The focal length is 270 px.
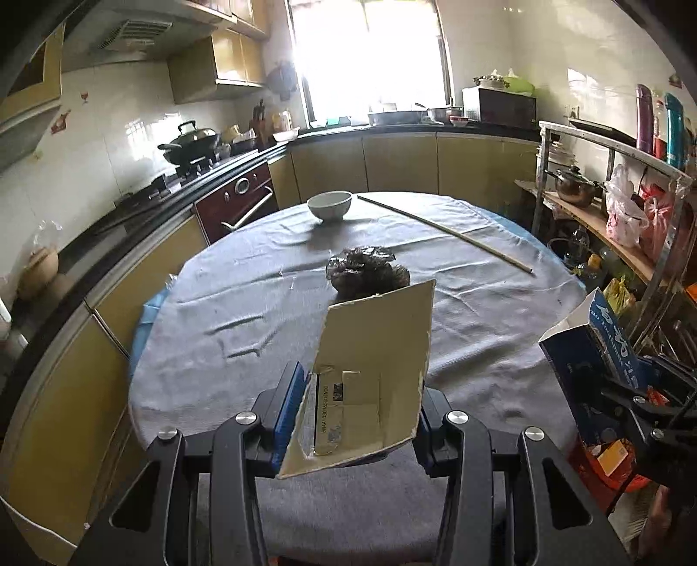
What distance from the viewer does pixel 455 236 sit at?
1.713 feet

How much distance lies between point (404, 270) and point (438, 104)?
199.3cm

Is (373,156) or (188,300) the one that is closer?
(188,300)

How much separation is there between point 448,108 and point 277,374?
1837 mm

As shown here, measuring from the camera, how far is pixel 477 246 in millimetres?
484

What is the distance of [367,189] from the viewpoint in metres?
1.476

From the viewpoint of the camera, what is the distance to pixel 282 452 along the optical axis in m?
0.070

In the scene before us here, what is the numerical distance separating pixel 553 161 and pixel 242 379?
1457 millimetres

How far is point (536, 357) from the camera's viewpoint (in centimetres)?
26.6

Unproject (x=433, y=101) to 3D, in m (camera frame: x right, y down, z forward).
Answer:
(0.661, -1.536, 1.583)

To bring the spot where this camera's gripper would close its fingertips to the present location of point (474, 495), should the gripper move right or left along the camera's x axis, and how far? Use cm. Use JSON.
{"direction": "right", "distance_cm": 3.0}

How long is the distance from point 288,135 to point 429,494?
1.835 meters

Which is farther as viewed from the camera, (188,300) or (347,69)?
(347,69)

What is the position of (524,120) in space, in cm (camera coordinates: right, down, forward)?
(115.6, -116.9, 116.7)

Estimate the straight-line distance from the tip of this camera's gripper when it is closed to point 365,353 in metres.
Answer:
0.056

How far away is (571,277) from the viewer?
1.097 feet

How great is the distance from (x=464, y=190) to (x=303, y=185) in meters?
0.968

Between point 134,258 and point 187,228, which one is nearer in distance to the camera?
point 134,258

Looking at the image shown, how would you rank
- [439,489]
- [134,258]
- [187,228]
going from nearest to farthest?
1. [439,489]
2. [134,258]
3. [187,228]

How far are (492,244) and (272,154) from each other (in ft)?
3.674

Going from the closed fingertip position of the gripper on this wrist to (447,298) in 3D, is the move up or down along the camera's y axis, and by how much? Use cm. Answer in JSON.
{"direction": "up", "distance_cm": 3.6}

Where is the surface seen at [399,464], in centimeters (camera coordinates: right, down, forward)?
(4.8, 15.5, 21.3)

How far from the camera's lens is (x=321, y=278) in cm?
46.5

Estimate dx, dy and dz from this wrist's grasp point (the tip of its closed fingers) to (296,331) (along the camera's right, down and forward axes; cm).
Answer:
(-7.3, 1.0, 24.2)

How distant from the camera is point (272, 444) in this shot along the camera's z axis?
0.070 m

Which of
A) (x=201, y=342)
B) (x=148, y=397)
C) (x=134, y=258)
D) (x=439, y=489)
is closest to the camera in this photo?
(x=439, y=489)

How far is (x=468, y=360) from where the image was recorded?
0.290 m
